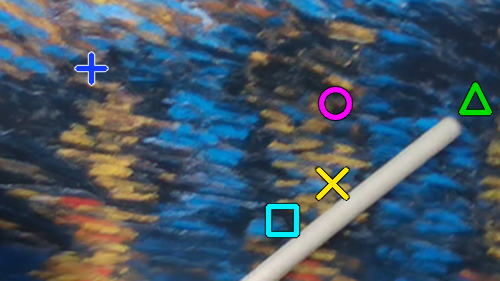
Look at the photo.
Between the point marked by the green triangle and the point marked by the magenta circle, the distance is 10 cm.
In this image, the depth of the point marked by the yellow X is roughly 44 cm.
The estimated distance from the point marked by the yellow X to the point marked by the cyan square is 4 cm.
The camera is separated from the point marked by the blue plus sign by 41 cm.
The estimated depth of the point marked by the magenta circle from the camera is 44 cm.
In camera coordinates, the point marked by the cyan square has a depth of 43 cm.
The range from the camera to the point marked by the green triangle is 46 cm.
